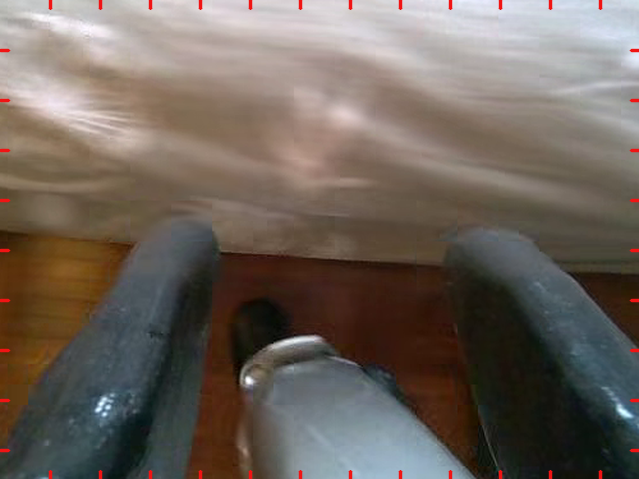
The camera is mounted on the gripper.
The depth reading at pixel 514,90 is 23 centimetres.
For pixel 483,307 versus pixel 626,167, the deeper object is pixel 626,167.
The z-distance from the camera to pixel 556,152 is 25 centimetres.
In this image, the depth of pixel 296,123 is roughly 24 centimetres.
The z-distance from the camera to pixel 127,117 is 23 centimetres.
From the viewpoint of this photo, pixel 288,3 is 22 centimetres away.
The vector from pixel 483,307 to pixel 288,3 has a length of 19 centimetres.
